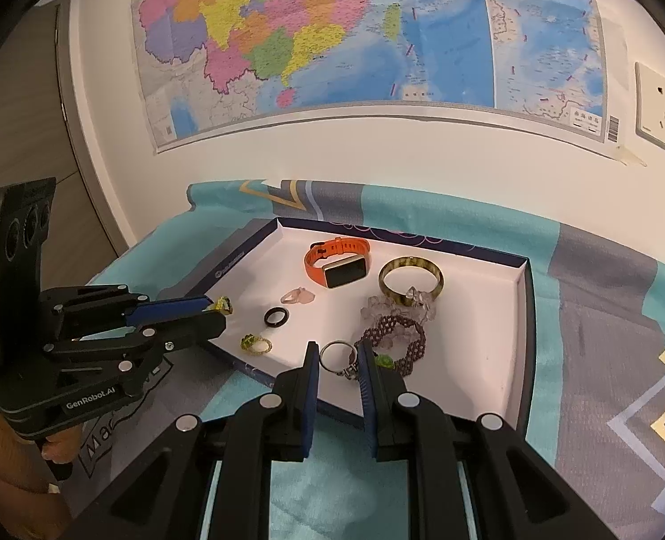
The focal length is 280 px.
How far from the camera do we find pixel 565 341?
0.540 ft

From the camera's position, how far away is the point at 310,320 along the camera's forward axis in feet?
0.78

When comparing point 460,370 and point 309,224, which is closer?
point 460,370

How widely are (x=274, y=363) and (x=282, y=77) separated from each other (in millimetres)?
367

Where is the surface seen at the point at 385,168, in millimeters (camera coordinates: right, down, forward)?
(67, -130, 330)

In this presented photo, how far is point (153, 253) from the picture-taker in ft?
1.31

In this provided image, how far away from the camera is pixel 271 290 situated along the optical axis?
0.904 feet

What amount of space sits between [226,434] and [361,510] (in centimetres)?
11.1

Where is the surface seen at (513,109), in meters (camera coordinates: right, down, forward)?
(0.188, -0.171, 0.204)

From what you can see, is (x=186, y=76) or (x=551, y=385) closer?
(x=551, y=385)

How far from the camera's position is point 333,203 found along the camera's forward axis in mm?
378

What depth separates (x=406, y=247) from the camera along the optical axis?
0.28 meters

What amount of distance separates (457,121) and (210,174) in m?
0.49

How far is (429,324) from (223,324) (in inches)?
6.18

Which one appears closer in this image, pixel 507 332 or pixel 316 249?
pixel 507 332

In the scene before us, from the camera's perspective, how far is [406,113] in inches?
10.78

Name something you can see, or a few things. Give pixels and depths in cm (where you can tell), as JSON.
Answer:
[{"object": "silver ring", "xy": [334, 357]}, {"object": "green stone", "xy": [257, 345], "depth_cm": 22.2}, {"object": "clear crystal bracelet", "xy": [380, 306]}, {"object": "pendant", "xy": [224, 305], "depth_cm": 16.3}]

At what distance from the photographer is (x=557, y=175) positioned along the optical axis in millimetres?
212
